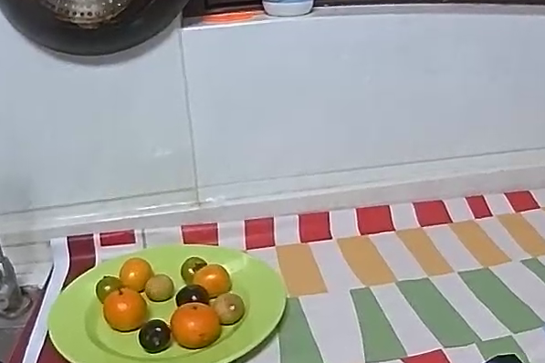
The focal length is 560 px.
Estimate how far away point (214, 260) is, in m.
0.583
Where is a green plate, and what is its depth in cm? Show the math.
Location: (89, 343)
Opposite edges: (48, 333), (286, 293)
Apparent size = √((286 - 48)² + (333 - 293)²) = 241 px
Actual size ≈ 22.0 cm
Distance from the camera = focal length × actual size / apparent size = 560 × 22.0 / 241 = 51.1 cm
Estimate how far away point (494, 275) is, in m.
0.532
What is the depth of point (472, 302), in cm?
49.4
